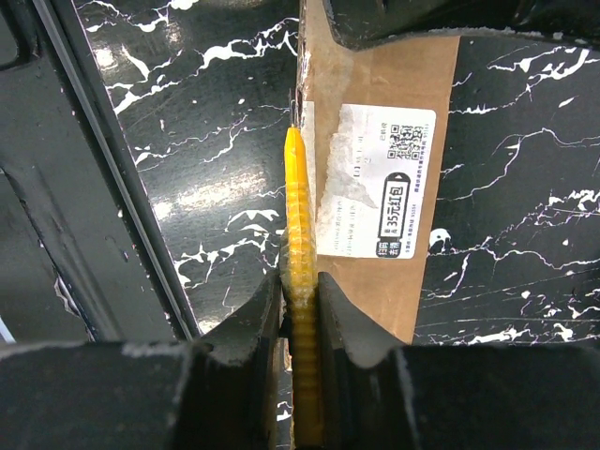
When pixel column 392, row 315 and pixel column 419, row 114 are compared by camera distance, the farther is pixel column 392, row 315.
From the viewpoint of this photo, pixel column 474, row 86 is 23.8 cm away.
Pixel column 575, row 294 appears at a camera distance of 29.0 cm.
